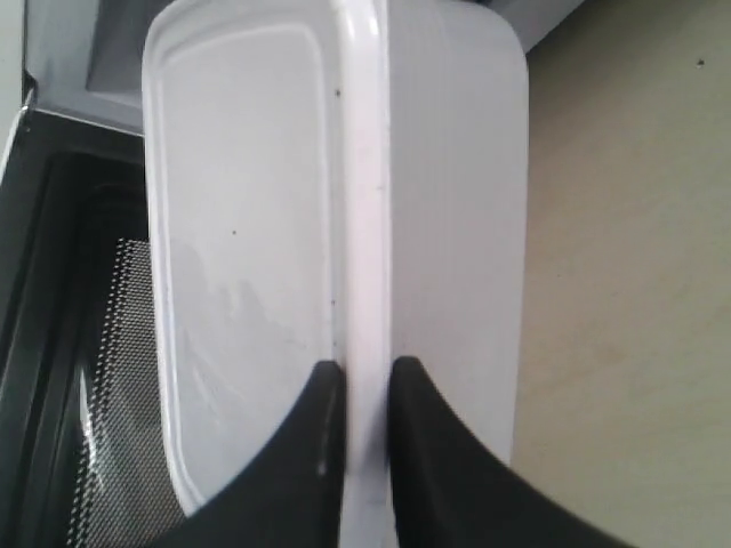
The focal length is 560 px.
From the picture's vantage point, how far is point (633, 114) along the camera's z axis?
273mm

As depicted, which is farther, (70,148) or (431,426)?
(70,148)

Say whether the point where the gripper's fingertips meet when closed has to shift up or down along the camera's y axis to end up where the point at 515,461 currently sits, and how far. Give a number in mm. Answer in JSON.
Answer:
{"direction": "down", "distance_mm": 76}

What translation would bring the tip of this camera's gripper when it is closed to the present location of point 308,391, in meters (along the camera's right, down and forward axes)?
(-0.009, -0.007, -0.020)

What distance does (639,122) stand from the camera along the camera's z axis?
0.884ft

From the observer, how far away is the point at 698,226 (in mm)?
232

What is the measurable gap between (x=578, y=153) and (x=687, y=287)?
0.097m

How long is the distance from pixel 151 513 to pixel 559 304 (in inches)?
9.22

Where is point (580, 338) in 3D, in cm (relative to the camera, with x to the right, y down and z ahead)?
(10.4, 4.3, 27.0)

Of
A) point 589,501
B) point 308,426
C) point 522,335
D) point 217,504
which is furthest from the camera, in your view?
point 522,335

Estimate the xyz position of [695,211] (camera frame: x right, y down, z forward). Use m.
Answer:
(0.137, -0.015, 0.234)

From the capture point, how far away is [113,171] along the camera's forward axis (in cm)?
32.9

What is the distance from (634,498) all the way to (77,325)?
27.4 centimetres

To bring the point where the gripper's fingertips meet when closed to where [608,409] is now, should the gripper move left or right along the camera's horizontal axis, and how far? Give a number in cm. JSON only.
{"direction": "right", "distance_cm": 10.8}

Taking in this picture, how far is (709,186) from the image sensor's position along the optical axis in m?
0.231

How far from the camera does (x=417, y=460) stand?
7.9 centimetres

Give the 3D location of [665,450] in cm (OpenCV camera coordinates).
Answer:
(11.8, 7.9, 22.3)

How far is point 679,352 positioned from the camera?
0.743 feet

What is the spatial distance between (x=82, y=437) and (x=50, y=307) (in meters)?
0.067

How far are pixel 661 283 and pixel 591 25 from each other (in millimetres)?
156

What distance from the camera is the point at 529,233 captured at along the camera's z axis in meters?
0.317

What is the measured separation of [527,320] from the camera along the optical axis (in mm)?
303

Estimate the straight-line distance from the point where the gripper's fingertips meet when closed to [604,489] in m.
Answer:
0.174

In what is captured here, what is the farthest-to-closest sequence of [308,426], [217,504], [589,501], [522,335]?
[522,335]
[589,501]
[308,426]
[217,504]

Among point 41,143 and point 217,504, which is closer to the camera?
point 217,504

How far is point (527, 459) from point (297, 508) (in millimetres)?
244

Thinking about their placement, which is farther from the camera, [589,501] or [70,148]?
[70,148]
